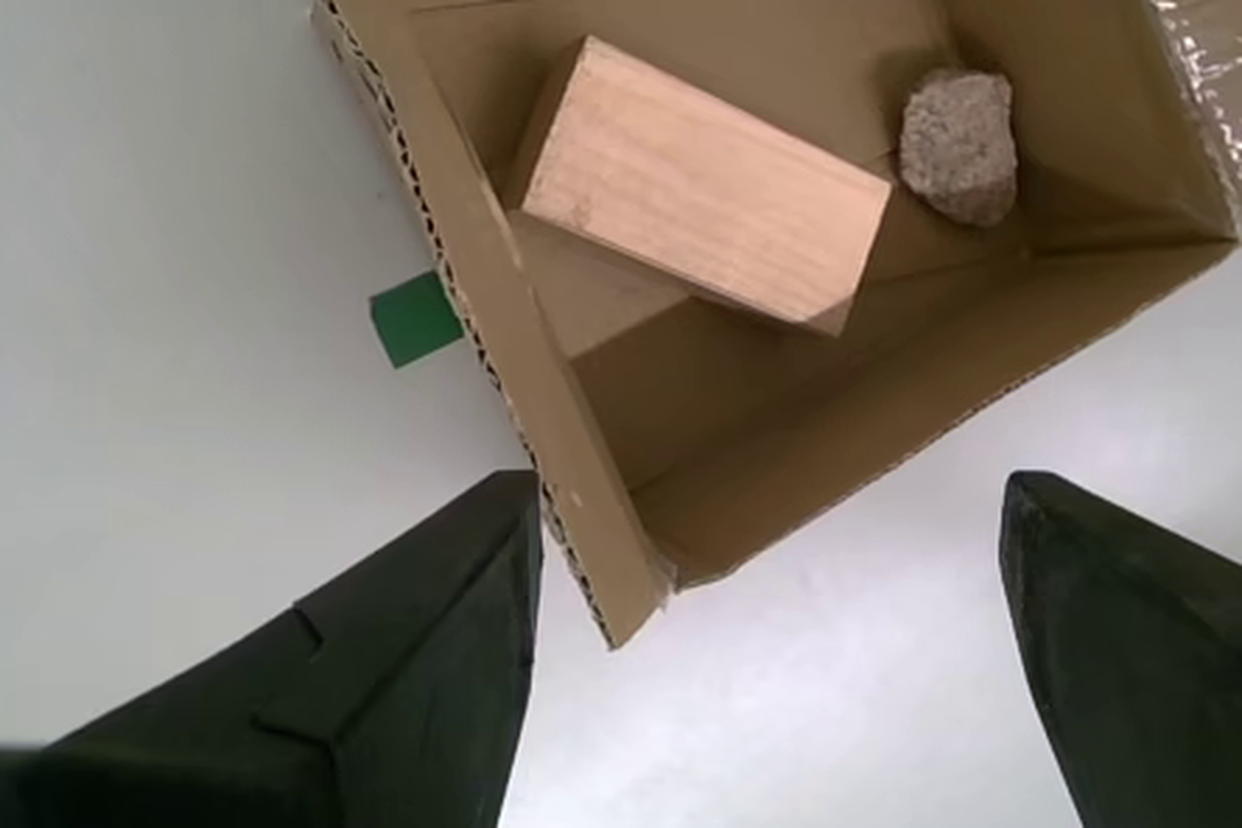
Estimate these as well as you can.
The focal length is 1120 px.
**If the wooden block at (647,166) shifted slightly left in the frame, would the horizontal distance between the wooden block at (647,166) and the rock shrink?**
No

**Which way would a fan aimed from the rock at the wooden block at (647,166) push the air, right or left as seen by the camera?**
Left

